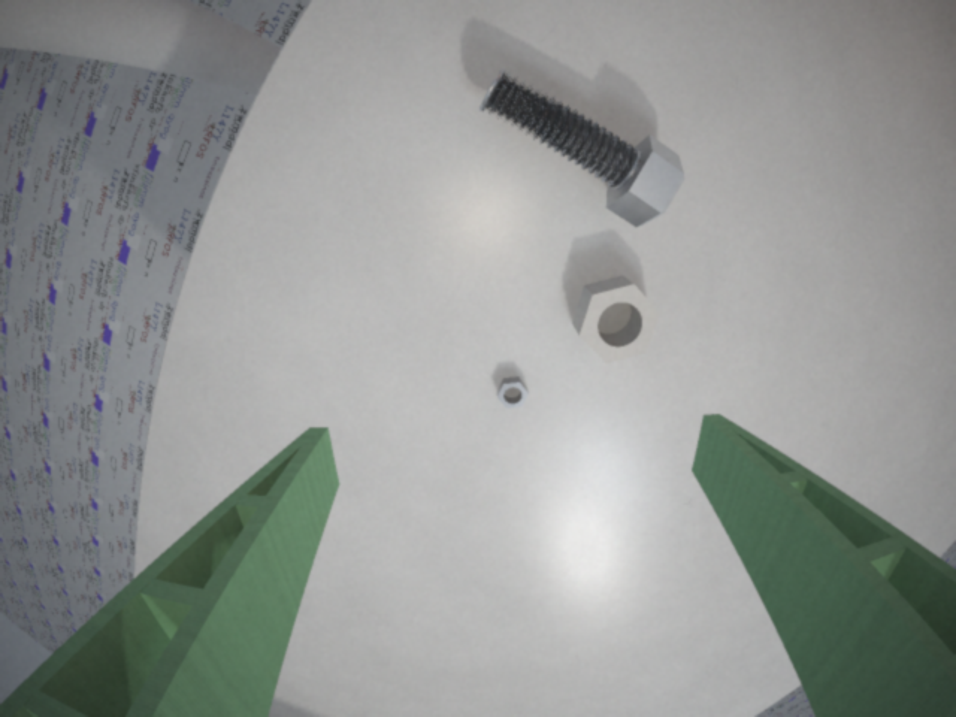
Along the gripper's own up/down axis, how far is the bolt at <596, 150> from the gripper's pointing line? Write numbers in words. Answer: up: three inches
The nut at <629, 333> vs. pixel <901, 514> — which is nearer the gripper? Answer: the nut at <629, 333>
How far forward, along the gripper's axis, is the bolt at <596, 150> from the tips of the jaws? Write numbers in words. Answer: four inches
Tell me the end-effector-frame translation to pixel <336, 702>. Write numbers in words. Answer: left: six inches, down: fifteen inches, forward: five inches
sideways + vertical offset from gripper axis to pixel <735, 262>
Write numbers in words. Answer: right: five inches, up: one inch
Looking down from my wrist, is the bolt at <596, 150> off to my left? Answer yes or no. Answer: no
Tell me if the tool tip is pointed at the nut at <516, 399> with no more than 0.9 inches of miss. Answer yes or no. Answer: no
